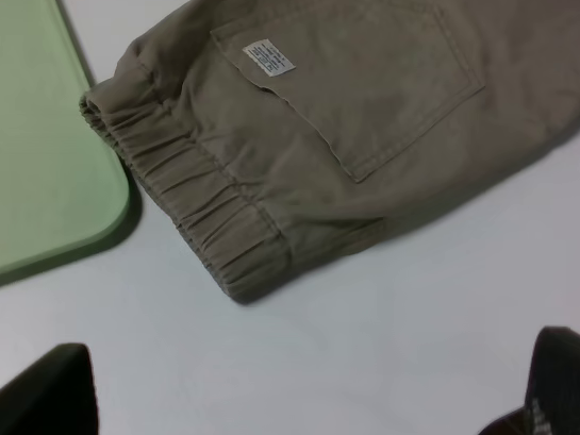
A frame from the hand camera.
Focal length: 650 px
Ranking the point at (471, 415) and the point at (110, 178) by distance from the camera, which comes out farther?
The point at (110, 178) is further away.
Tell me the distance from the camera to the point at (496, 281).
It's 391 millimetres away.
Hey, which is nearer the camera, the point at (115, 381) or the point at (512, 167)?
That's the point at (115, 381).
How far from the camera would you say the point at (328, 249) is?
About 382 millimetres from the camera.
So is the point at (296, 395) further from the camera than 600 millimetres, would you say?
No.
